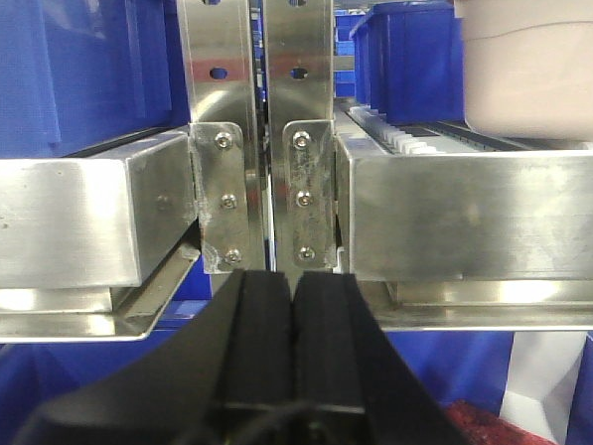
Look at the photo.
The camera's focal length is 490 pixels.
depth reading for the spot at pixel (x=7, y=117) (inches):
13.2
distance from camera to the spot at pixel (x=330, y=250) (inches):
16.3
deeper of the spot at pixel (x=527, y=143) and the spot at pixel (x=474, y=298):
spot at pixel (x=527, y=143)
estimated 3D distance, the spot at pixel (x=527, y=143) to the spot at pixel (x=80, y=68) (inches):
16.6
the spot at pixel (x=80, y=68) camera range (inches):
16.0
